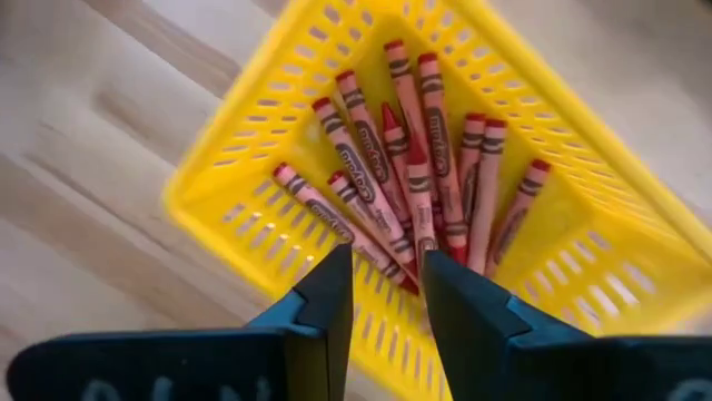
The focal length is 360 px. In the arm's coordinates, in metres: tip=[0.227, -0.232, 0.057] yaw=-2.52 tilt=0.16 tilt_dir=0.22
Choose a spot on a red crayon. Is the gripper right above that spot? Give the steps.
Red crayon: pixel (379, 163)
Spot straight below the gripper: (405, 209)
Error right in the picture: about -0.012 m
Error up in the picture: about 0.020 m
Picture right, in the arm's axes = (cos(yaw), sin(yaw)) = (cos(-2.52), sin(-2.52)) = (-0.813, -0.582)
Picture up, in the arm's axes = (-sin(yaw), cos(yaw)) = (0.582, -0.813)
Move = error right * picture right + error up * picture up = -0.012 * (-0.813, -0.582) + 0.020 * (0.582, -0.813) = (0.021, -0.009) m
Goal = tip + move = (0.227, -0.232) + (0.021, -0.009) = (0.248, -0.241) m
Distance to move = sqrt(0.021^2 + (-0.009)^2) = 0.023 m
Lined up (within 0.02 m)? 0.023 >= 0.02, so no
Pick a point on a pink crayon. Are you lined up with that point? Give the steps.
Pink crayon: pixel (537, 173)
Spot straight below the gripper: (405, 209)
Error right in the picture: about 0.054 m
Error up in the picture: about 0.017 m
Picture right, in the arm's axes = (cos(yaw), sin(yaw)) = (cos(-2.52), sin(-2.52)) = (-0.813, -0.582)
Picture up, in the arm's axes = (-sin(yaw), cos(yaw)) = (0.582, -0.813)
Move = error right * picture right + error up * picture up = 0.054 * (-0.813, -0.582) + 0.017 * (0.582, -0.813) = (-0.034, -0.045) m
Goal = tip + move = (0.227, -0.232) + (-0.034, -0.045) = (0.193, -0.277) m
Distance to move = sqrt((-0.034)^2 + (-0.045)^2) = 0.056 m
Lined up (within 0.02 m)? 0.056 >= 0.02, so no
